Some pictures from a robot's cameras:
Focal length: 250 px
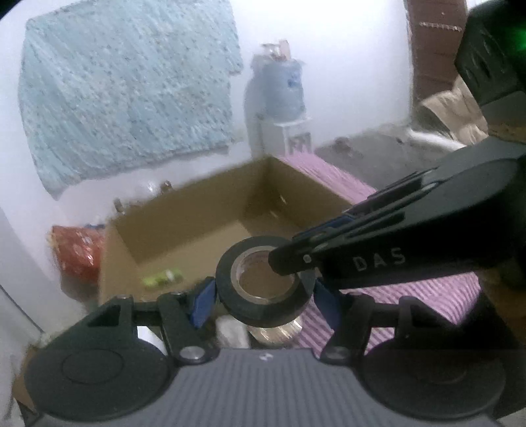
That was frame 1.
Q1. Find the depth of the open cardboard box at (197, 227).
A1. I'd estimate 44.6cm.

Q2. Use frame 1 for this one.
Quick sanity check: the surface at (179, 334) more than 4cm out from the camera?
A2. yep

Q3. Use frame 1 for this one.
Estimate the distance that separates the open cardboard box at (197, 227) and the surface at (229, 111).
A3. About 121.6cm, straight-line.

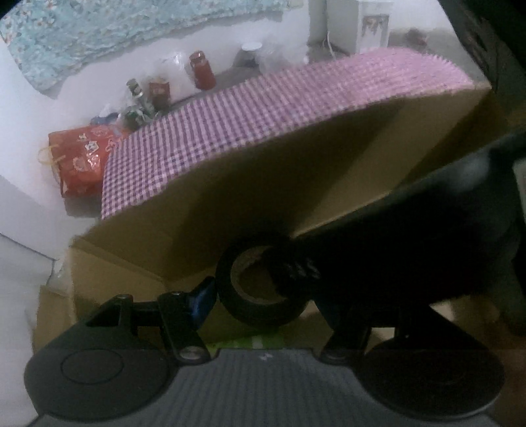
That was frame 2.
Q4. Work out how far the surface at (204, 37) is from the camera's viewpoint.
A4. Maybe 86.4cm.

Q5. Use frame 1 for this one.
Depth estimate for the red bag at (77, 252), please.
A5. Depth: 79.5cm.

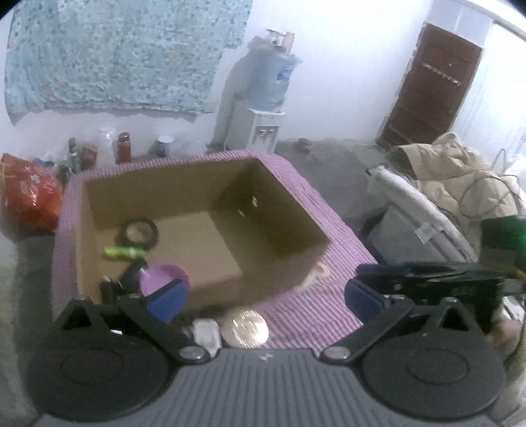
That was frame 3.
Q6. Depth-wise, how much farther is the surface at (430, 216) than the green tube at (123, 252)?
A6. 33.8cm.

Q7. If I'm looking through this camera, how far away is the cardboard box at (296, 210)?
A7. It's 38.5cm away.

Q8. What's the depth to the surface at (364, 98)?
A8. Around 219.9cm.

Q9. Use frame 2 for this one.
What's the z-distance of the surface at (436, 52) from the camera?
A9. Roughly 102.4cm from the viewpoint.

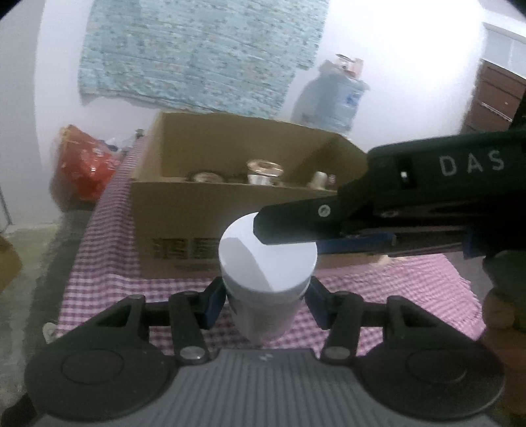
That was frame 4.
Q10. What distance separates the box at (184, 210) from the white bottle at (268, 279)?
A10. Roughly 11.3cm.

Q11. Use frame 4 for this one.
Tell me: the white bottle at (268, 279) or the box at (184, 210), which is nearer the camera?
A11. The white bottle, by the look of it.

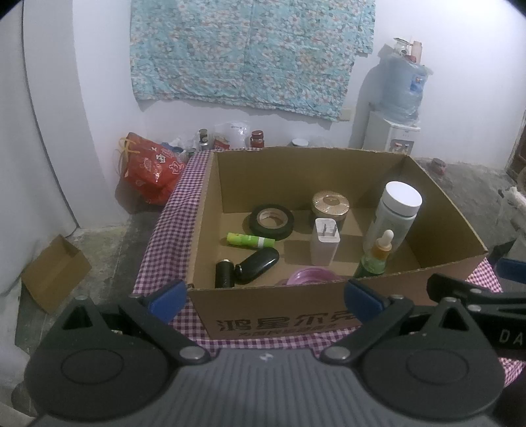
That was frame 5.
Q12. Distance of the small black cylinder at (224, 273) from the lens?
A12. That's 29.2cm.

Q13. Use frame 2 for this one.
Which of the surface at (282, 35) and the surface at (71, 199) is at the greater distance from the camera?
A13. The surface at (282, 35) is more distant.

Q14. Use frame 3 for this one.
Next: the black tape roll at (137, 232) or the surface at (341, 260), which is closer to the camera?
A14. The closer one is the black tape roll at (137, 232).

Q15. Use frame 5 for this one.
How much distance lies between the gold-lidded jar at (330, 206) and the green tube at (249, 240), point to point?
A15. That's roughly 13.1cm.

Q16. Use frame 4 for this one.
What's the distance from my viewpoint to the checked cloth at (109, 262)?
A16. Roughly 22.2cm from the viewpoint.

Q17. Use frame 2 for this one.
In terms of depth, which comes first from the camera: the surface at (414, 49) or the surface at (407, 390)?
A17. The surface at (407, 390), it seems.

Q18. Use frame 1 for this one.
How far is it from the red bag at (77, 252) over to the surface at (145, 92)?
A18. I'd say 91.4cm.

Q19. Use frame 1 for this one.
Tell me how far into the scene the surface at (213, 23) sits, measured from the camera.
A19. Somewhere near 108.5cm.

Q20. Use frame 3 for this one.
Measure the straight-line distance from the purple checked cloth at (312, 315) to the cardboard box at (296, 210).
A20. Estimated: 17.3cm.

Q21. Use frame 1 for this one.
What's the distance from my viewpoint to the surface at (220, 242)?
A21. Looks like 43.8cm.

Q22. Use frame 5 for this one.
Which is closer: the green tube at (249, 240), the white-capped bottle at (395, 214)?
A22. The white-capped bottle, by the look of it.

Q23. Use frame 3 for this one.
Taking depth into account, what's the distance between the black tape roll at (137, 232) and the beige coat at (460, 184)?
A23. About 101.5cm apart.

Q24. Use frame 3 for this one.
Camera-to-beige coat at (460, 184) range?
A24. I'd estimate 70.2cm.

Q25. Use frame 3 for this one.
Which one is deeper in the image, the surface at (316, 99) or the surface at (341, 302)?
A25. The surface at (316, 99), it's more distant.

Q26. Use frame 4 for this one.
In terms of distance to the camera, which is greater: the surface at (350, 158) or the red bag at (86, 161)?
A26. The red bag at (86, 161), by depth.

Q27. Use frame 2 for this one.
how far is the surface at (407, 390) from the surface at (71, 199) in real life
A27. About 99.7cm apart.

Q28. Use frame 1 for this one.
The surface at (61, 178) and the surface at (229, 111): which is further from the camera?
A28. It would be the surface at (229, 111).

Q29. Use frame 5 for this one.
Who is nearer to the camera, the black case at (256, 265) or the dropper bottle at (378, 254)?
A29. Going with the dropper bottle.

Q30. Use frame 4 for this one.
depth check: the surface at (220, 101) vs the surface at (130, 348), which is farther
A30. The surface at (220, 101) lies farther out.

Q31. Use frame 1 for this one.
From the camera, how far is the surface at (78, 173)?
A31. About 108.6cm from the camera.

